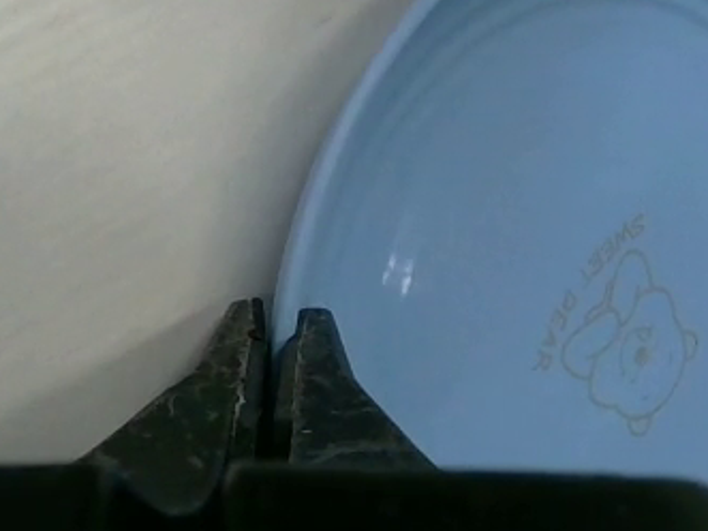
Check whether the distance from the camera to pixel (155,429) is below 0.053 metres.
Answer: Nope.
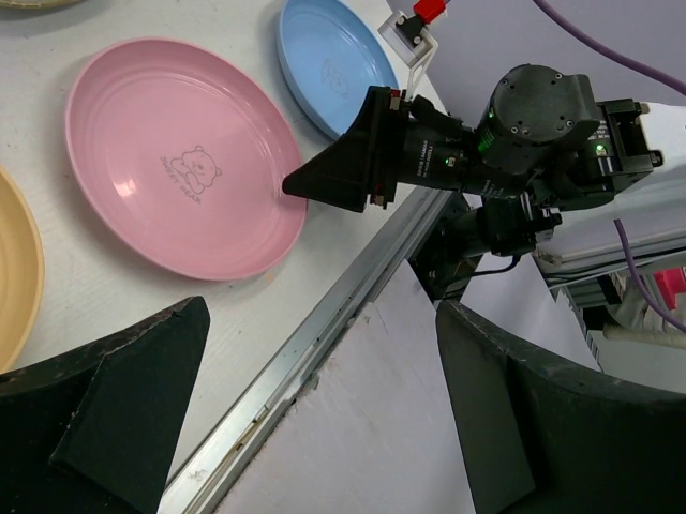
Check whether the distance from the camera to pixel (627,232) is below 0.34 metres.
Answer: Nope.
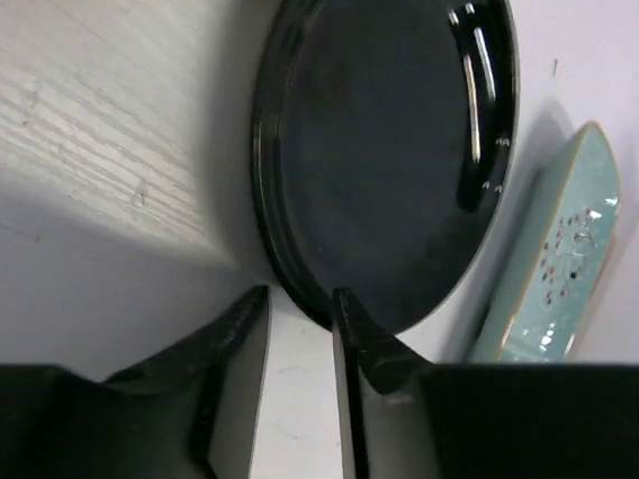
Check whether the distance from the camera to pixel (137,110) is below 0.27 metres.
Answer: Yep.
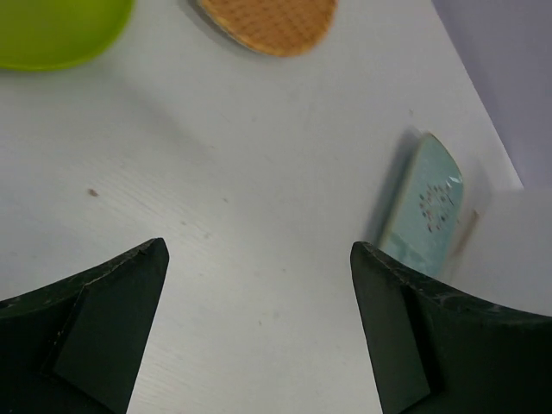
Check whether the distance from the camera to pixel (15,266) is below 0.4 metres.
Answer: Yep.
